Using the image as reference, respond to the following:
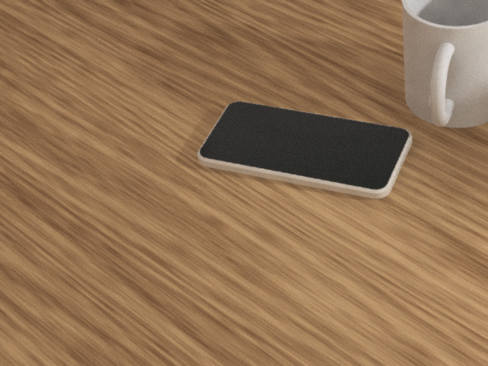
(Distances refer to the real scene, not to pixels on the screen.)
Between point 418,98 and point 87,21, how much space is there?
312mm

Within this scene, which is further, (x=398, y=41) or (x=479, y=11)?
(x=398, y=41)

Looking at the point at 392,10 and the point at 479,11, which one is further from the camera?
the point at 392,10

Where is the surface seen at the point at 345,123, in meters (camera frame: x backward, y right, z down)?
(-0.807, 0.073, -0.043)

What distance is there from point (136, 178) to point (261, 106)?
10.8 centimetres

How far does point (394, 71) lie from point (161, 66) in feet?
0.61

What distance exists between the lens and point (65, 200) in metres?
0.80

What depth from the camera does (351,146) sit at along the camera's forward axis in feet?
2.59

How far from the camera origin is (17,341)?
0.70 metres

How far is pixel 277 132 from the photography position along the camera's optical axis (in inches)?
31.87

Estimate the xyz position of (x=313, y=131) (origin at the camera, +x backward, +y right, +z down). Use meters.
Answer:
(-0.805, 0.050, -0.037)

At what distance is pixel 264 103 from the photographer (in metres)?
0.85

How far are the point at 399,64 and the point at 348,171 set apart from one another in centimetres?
13.4

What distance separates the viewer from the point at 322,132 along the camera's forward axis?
803mm

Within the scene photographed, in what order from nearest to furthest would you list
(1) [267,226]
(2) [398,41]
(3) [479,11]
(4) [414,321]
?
(4) [414,321] < (1) [267,226] < (3) [479,11] < (2) [398,41]

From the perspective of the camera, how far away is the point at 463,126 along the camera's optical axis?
0.80 metres

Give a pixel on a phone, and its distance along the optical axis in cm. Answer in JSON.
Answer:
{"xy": [306, 149], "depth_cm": 79.2}

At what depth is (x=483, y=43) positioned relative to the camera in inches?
29.64
